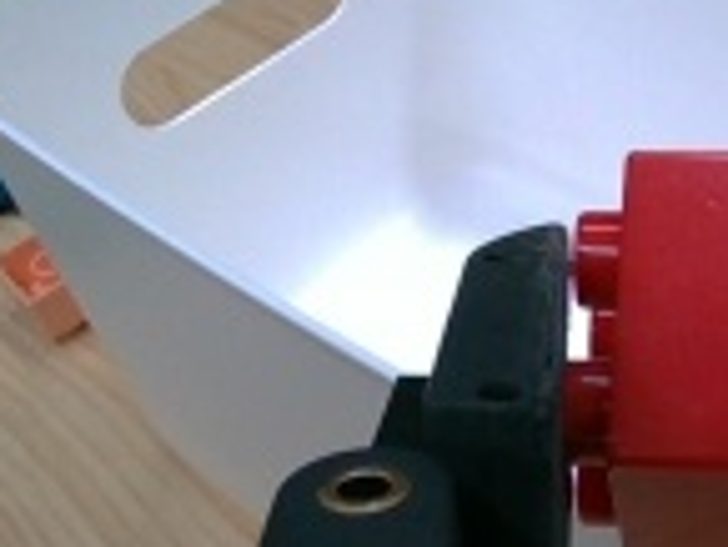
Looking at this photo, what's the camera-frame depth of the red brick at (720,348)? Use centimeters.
Around 9.2 centimeters.
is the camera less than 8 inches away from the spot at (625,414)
yes
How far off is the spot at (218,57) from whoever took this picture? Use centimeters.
Roughly 51.3 centimeters.
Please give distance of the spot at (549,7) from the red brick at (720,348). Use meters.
About 0.279 meters.
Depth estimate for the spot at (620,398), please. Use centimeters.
I'd estimate 9.1 centimeters.
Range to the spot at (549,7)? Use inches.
The camera is 13.9 inches from the spot at (549,7).
